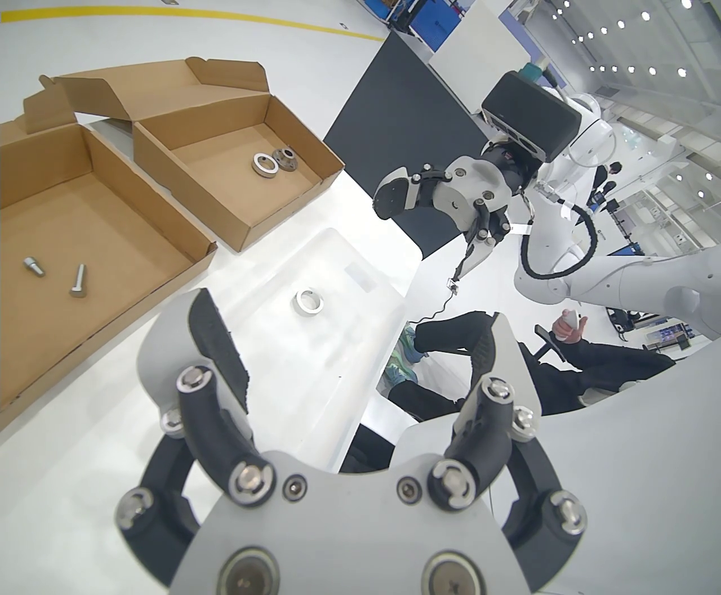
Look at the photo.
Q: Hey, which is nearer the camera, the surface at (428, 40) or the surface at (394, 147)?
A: The nearer one is the surface at (394, 147).
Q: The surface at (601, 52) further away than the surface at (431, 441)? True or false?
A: true
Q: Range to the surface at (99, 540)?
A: 21.8 cm, roughly.
